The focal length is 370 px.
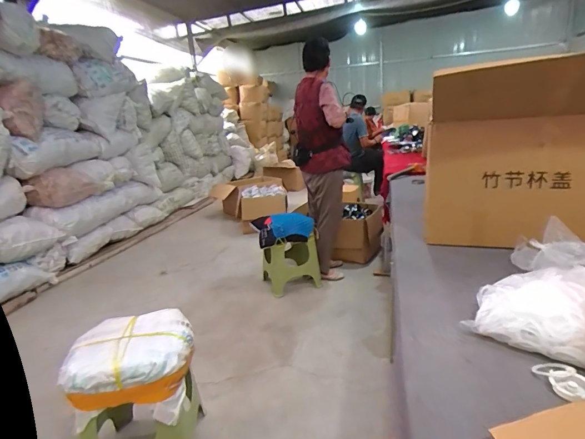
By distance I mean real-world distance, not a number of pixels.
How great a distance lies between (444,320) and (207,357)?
4.717ft

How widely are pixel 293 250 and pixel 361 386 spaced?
124.2 centimetres

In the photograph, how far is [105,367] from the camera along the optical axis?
1.111 meters

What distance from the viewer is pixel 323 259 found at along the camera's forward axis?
2786 millimetres

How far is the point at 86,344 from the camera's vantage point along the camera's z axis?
118.6 cm

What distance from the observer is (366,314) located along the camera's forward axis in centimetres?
215.9

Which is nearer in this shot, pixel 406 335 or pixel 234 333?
pixel 406 335

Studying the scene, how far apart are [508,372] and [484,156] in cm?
64.6

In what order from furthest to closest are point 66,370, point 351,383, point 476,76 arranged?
point 351,383 → point 66,370 → point 476,76

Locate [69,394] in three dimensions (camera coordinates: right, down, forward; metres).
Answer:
(-0.672, 0.529, 1.102)

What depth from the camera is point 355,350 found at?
6.077ft

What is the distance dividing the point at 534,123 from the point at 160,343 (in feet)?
4.138

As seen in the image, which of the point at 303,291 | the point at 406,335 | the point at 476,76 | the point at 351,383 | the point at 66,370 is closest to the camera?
the point at 406,335

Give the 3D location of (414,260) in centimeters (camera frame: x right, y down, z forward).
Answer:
(37.8, 12.7, 113.4)

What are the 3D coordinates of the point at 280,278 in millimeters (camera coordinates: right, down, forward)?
(-89, 429, 2667)

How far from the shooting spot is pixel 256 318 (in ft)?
7.480

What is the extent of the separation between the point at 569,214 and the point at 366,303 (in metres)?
1.400

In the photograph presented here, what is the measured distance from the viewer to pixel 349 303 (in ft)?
7.705

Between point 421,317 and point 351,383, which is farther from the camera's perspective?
point 351,383

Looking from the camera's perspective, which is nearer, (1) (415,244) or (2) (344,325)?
(1) (415,244)

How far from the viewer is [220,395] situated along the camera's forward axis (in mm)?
1540

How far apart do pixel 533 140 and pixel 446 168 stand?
0.747 ft

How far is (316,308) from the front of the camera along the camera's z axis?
7.698 feet
